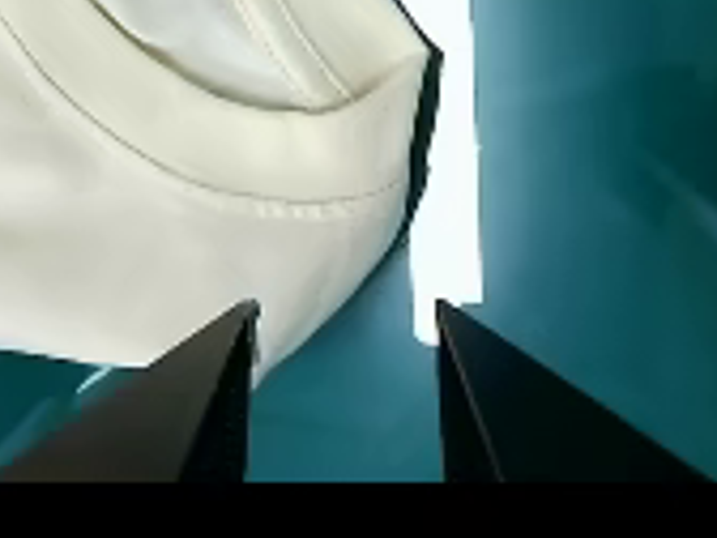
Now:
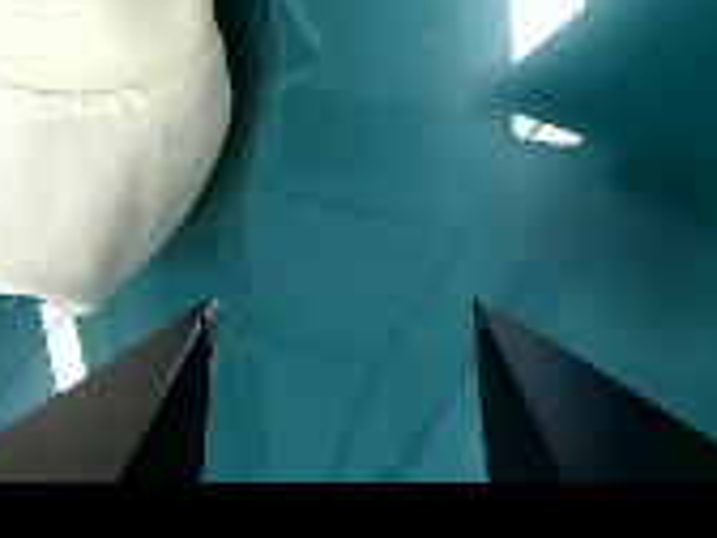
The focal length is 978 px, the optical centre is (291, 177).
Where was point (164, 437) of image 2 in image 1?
on the gripper
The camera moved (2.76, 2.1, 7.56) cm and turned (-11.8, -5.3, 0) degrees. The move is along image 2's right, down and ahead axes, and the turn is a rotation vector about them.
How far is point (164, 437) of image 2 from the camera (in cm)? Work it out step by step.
In image 1: it moves with the camera, so can't triangulate
Depth ≈ 13.5 cm
